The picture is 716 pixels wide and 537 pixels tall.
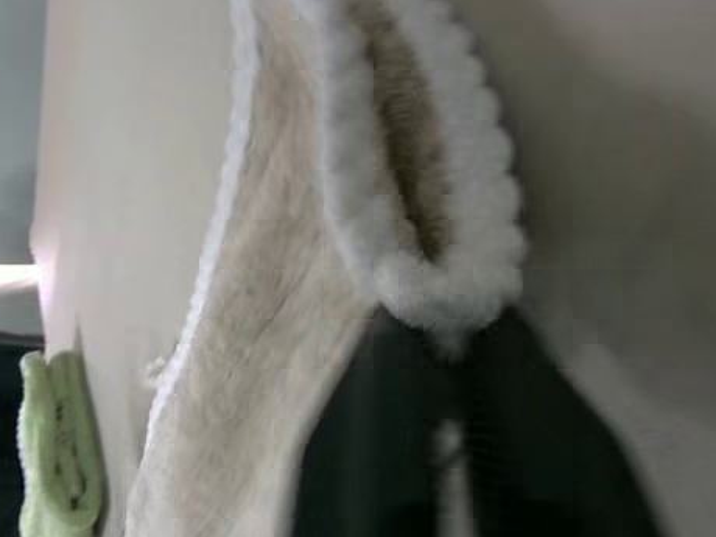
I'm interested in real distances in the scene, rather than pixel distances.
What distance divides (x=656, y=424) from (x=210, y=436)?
0.374 ft

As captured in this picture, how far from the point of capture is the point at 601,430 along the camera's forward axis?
0.067 meters

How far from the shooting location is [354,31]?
0.332 feet

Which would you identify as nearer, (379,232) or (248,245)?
(379,232)

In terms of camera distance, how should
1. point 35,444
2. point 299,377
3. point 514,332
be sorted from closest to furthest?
point 514,332, point 299,377, point 35,444

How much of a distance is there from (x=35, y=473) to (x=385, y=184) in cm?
47.5

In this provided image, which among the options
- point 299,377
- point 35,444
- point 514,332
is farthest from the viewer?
point 35,444

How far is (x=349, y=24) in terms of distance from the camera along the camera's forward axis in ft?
0.336

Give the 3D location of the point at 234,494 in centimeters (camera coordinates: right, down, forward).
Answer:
(-3.2, 5.8, 16.1)

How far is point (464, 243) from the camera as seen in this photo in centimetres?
8.1

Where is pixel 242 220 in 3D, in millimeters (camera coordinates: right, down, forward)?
(-26, -11, 141)

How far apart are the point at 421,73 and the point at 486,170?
0.020 meters

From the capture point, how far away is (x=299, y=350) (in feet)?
0.418

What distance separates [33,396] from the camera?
1.621 feet

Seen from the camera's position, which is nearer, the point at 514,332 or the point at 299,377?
the point at 514,332

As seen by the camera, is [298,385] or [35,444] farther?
[35,444]

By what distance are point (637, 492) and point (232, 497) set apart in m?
0.121

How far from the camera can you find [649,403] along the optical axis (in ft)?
0.281

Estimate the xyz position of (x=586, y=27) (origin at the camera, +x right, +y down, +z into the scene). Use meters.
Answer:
(0.032, -0.034, 0.083)

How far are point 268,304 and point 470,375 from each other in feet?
0.240

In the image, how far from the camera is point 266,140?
132mm

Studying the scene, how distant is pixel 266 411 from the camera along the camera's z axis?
0.462 feet
